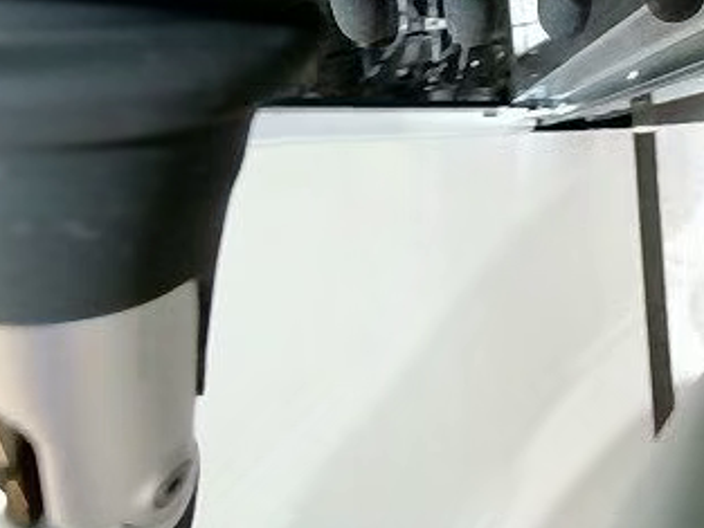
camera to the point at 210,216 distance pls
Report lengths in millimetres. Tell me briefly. Estimated at 66 mm.
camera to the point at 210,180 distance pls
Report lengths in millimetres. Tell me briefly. Estimated at 64 mm.
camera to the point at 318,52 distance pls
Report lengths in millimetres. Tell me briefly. Estimated at 62 mm.
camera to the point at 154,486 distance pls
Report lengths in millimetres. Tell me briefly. Estimated at 79 mm.
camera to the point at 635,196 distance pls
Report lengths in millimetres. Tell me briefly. Estimated at 738 mm.
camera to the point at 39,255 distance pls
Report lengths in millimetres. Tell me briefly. Estimated at 60 mm.
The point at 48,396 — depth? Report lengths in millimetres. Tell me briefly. Roughly 68 mm.
